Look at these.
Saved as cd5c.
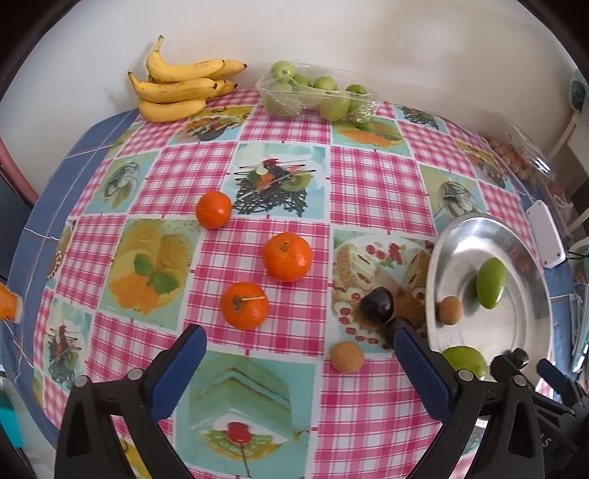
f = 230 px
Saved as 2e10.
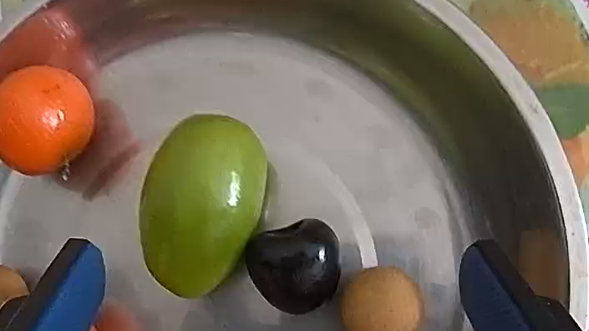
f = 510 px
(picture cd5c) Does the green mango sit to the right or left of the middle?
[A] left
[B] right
B
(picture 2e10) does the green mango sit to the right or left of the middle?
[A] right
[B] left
B
